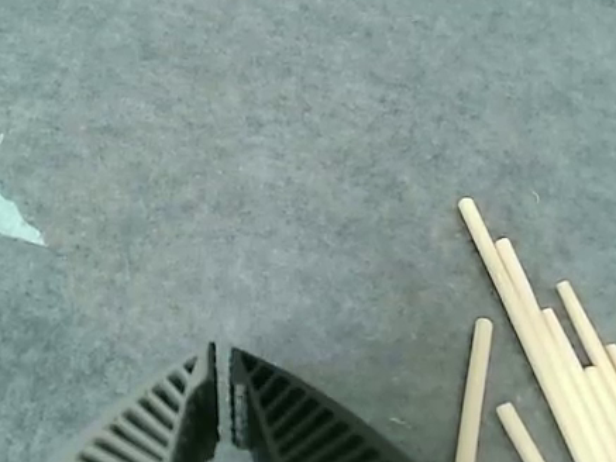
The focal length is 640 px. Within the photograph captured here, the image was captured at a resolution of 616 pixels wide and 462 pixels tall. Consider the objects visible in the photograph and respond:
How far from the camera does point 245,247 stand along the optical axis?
0.588ft

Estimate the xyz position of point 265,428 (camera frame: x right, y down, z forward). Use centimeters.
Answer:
(-0.7, 3.2, 10.2)

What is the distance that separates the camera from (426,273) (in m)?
0.191

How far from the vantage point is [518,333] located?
0.625 ft

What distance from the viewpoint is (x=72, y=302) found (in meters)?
0.161

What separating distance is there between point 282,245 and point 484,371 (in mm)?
66

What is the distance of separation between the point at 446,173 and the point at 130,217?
98mm

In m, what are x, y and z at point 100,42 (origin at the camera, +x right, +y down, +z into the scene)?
(-0.062, -0.056, 0.189)

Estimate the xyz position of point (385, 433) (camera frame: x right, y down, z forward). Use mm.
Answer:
(21, 54, 171)

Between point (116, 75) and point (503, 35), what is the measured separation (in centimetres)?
13.4

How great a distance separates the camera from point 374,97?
0.682ft

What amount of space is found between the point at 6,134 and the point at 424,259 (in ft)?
0.408

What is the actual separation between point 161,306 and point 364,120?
87 mm

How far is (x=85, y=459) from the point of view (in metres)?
0.092

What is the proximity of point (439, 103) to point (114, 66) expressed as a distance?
0.336 feet

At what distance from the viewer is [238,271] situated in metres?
0.176

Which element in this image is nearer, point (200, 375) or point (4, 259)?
point (200, 375)

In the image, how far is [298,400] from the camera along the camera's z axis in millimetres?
110

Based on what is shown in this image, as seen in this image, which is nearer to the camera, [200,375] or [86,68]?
[200,375]

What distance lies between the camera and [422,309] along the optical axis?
0.187 m
